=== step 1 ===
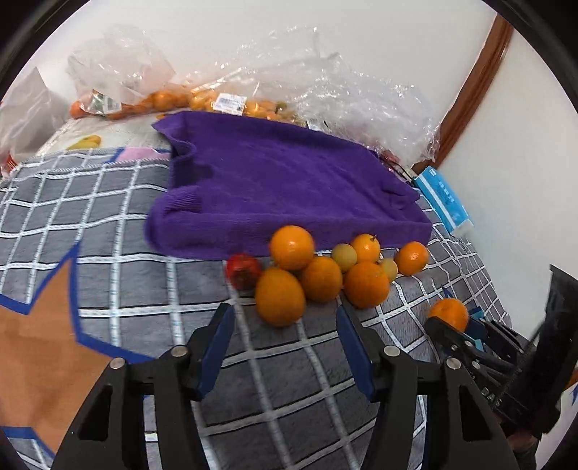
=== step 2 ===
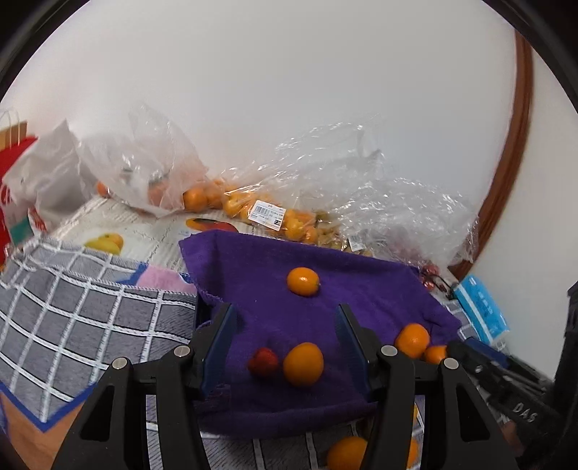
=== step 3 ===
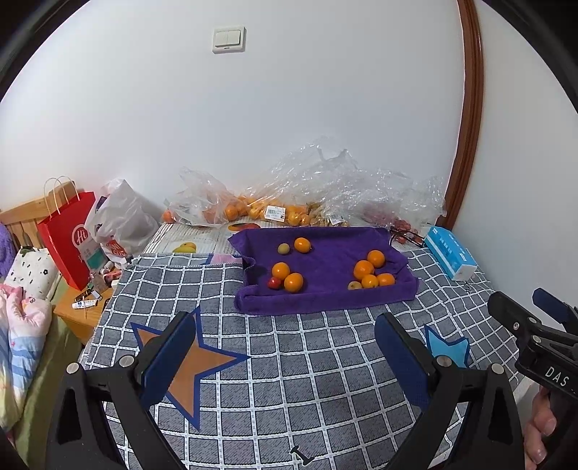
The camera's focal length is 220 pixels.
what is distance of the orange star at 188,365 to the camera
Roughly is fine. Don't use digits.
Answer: Two hundred fifty-seven millimetres.
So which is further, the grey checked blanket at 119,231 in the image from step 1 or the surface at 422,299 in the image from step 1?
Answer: The surface at 422,299 in the image from step 1.
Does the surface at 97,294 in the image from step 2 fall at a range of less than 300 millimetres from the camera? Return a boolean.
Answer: True
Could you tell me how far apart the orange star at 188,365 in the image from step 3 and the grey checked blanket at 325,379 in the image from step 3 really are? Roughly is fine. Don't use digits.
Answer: One hundred eighty-eight millimetres.
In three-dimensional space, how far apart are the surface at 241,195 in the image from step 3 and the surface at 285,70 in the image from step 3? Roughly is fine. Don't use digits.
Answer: Three hundred eighty-five millimetres.
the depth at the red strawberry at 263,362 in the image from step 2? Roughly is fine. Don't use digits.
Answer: One hundred fifty millimetres.
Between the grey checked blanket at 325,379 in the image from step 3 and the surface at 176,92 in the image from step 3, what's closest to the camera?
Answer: The grey checked blanket at 325,379 in the image from step 3.
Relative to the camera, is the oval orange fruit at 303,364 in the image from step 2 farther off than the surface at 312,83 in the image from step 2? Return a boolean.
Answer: False
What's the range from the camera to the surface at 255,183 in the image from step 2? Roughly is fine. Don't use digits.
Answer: Three hundred fifty-nine millimetres.
